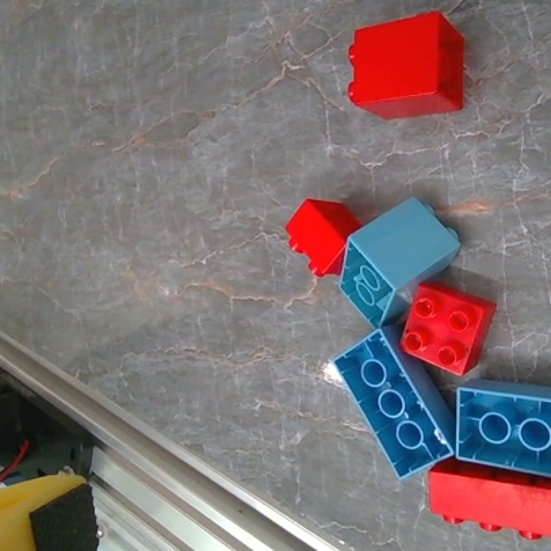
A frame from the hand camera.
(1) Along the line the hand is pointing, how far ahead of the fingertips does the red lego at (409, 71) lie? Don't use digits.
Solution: one hundred sixty-five millimetres
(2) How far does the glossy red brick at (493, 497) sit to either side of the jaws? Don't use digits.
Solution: right: sixty-two millimetres
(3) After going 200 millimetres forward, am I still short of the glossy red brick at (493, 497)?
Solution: no
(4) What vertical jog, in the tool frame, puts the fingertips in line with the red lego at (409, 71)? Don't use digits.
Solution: up: sixty-two millimetres
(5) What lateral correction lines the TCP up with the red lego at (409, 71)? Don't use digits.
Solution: right: twenty-eight millimetres
